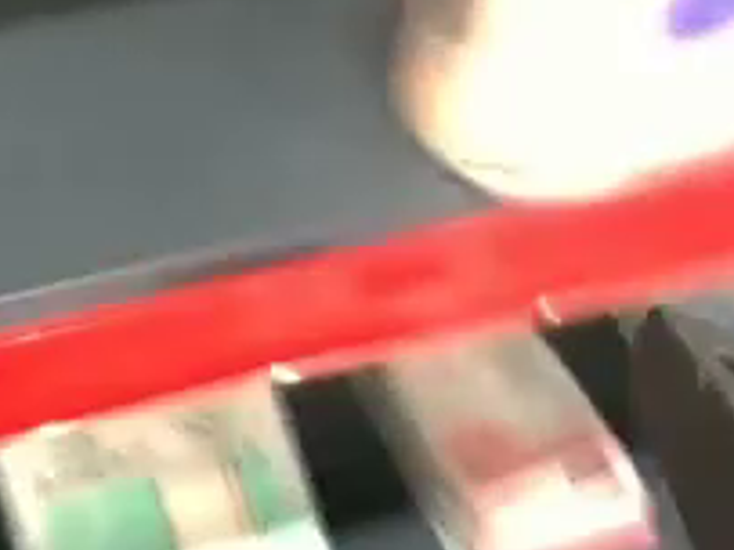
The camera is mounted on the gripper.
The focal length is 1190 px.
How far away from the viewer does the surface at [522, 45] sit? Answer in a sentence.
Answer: The distance from the camera to the surface at [522, 45] is 34.4 cm.
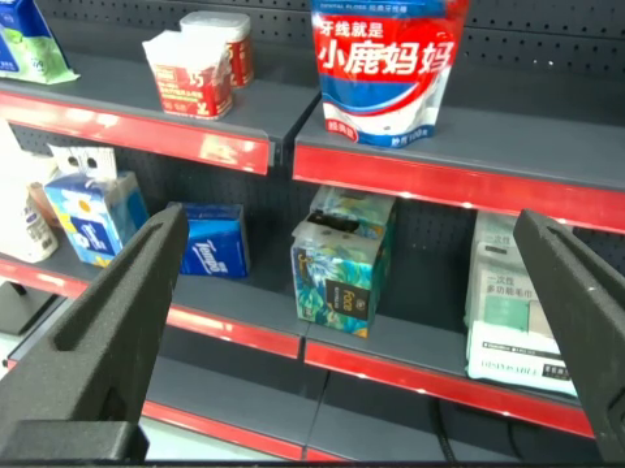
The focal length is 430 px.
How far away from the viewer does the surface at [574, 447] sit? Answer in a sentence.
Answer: The distance from the camera to the surface at [574, 447] is 92.1 cm.
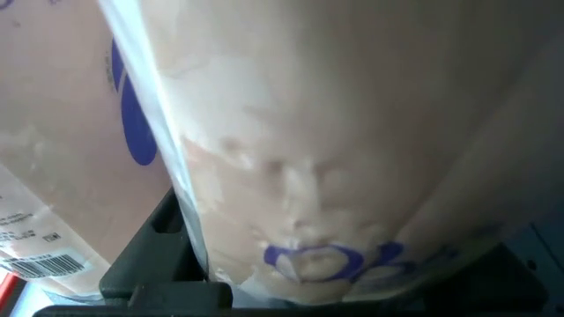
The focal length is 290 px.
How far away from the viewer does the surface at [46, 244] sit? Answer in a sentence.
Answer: The distance from the camera to the surface at [46, 244] is 12.6 cm.
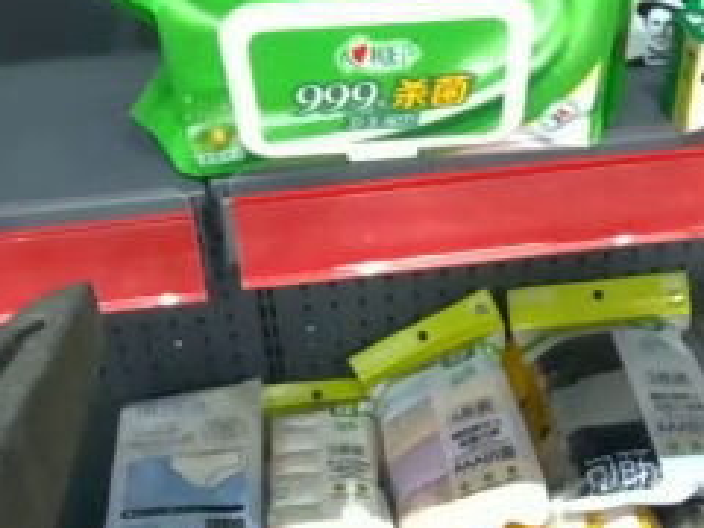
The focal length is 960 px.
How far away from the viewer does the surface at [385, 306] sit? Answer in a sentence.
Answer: The distance from the camera to the surface at [385, 306] is 84.5 cm.
